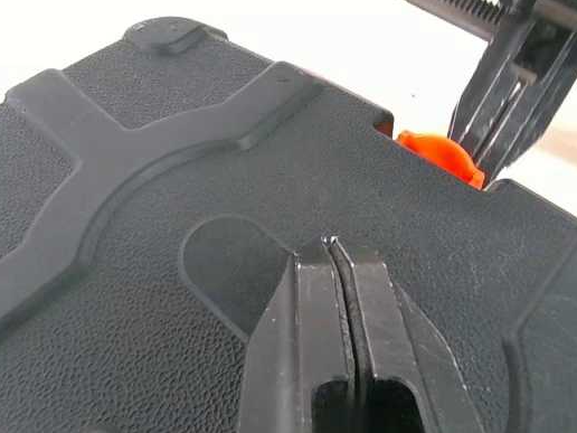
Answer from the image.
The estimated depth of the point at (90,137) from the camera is 131 millimetres.
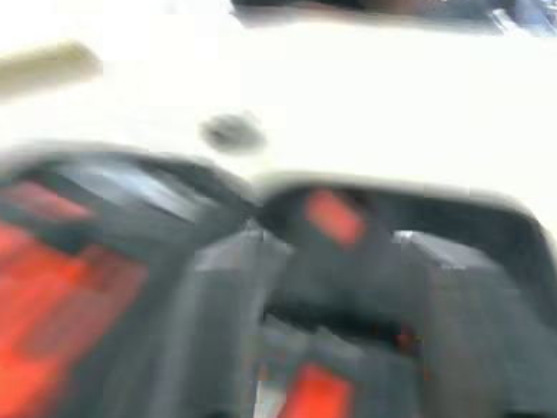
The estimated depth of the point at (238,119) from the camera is 452 millimetres.
